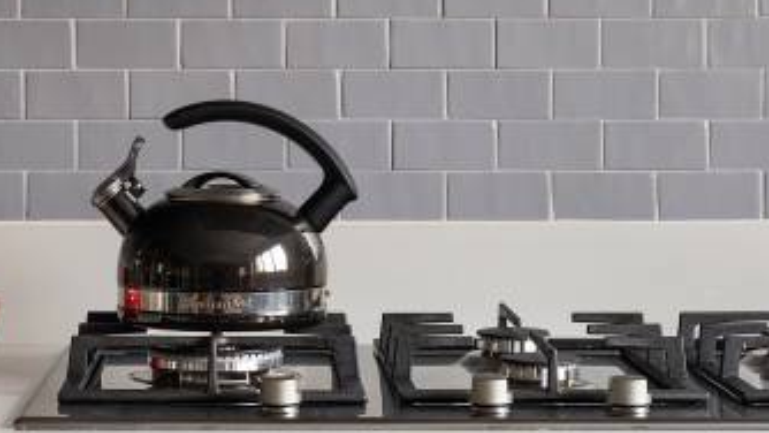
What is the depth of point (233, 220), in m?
1.790
